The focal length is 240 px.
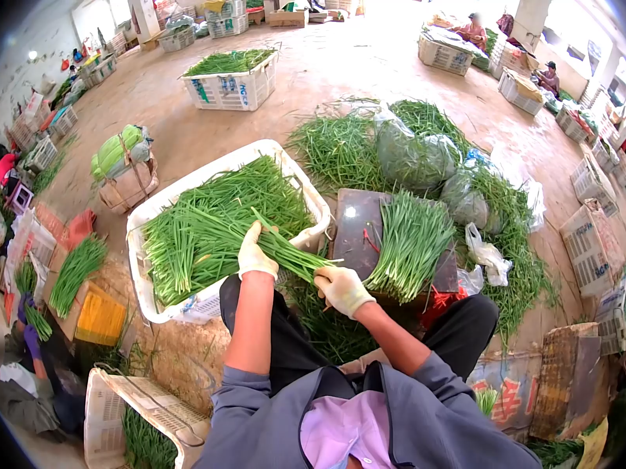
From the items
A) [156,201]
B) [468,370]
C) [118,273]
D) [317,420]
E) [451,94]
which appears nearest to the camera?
[317,420]

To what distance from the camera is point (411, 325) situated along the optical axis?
2.764ft

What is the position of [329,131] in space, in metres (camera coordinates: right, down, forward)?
(0.095, -0.612, 1.327)

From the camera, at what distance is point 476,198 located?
932 mm

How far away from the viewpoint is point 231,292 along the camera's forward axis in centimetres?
49.7

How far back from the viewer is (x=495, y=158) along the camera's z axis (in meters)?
1.258

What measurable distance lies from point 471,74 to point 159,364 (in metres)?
4.135

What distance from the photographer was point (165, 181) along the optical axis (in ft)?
4.271

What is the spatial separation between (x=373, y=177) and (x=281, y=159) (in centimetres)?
55.3

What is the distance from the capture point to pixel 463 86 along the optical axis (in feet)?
6.231

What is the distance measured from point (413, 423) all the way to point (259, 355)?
0.954ft

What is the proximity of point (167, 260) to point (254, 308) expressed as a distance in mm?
455

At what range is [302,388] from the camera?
0.305 m

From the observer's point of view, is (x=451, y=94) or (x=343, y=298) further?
(x=451, y=94)

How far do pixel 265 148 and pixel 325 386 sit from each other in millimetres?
826

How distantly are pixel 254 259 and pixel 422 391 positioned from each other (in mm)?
379

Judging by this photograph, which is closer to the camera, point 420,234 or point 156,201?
point 420,234

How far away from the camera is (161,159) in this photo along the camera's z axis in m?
1.388

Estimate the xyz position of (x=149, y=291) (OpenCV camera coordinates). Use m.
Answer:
(-0.529, 0.180, 0.627)

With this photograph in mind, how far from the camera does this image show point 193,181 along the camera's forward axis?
85.8cm

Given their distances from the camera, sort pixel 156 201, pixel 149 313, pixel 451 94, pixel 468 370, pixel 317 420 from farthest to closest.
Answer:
pixel 451 94
pixel 156 201
pixel 149 313
pixel 468 370
pixel 317 420

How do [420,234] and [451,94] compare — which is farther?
[451,94]

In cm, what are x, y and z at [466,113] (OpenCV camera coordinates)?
(134.8, -108.0, 161.4)
